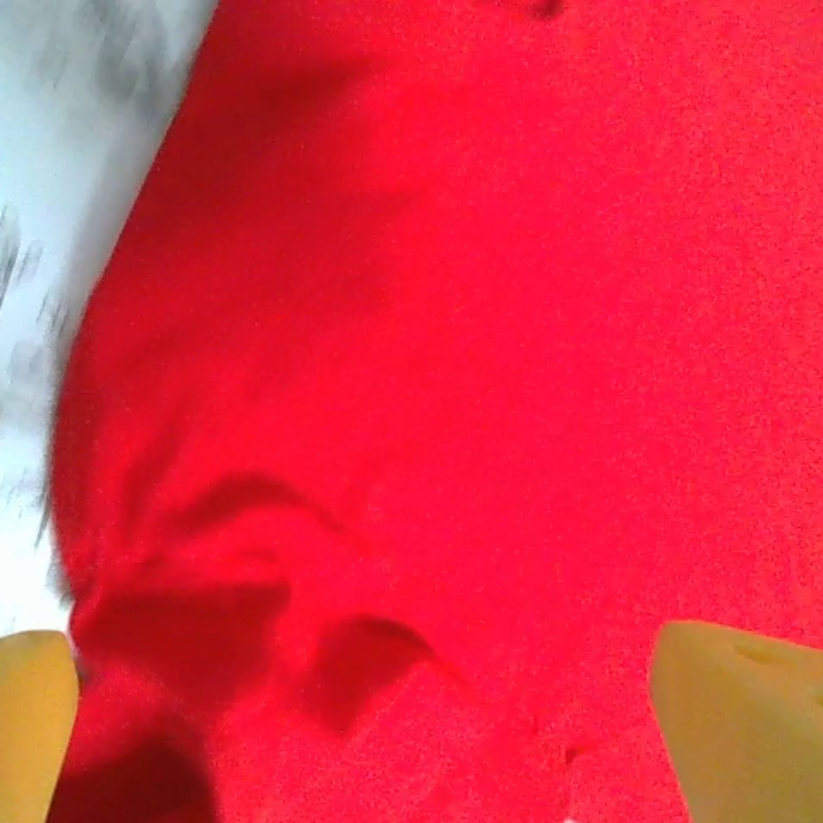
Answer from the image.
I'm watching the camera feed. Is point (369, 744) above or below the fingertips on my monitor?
Below
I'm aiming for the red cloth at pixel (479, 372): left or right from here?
Right
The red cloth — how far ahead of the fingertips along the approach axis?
12.9 cm
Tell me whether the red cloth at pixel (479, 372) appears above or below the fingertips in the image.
Above
